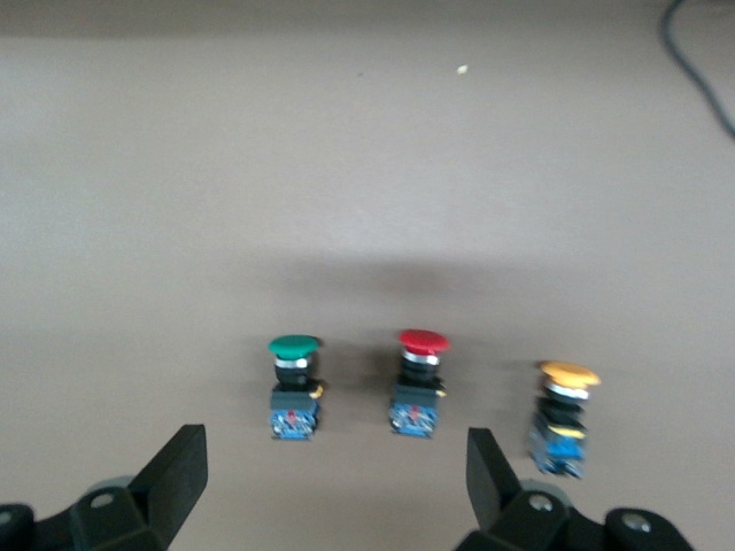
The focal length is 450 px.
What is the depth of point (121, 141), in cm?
36.9
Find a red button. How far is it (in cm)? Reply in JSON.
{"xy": [422, 343], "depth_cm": 33.2}
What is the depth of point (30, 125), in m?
0.374
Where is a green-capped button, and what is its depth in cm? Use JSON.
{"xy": [289, 347], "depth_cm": 34.1}
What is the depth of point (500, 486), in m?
0.114
